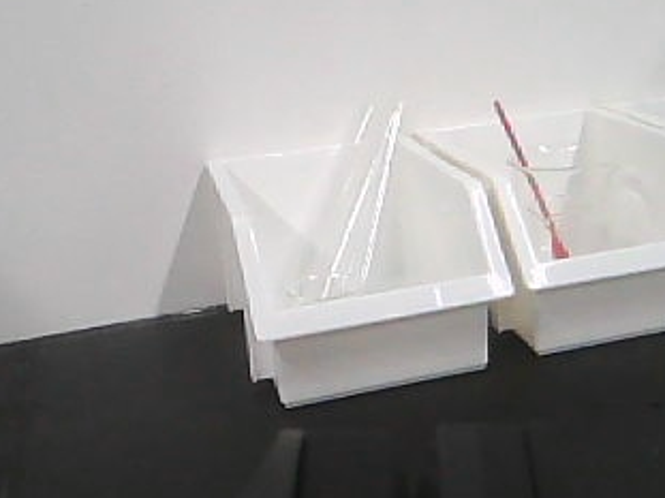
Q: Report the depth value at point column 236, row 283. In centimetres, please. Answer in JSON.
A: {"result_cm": 74.4}
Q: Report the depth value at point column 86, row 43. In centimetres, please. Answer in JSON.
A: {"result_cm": 74.9}
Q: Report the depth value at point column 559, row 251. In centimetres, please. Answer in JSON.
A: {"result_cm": 74.8}
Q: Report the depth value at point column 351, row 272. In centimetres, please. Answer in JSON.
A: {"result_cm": 75.6}
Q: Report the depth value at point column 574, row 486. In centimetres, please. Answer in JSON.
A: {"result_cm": 50.6}
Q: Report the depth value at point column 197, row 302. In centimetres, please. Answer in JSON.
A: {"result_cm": 81.6}
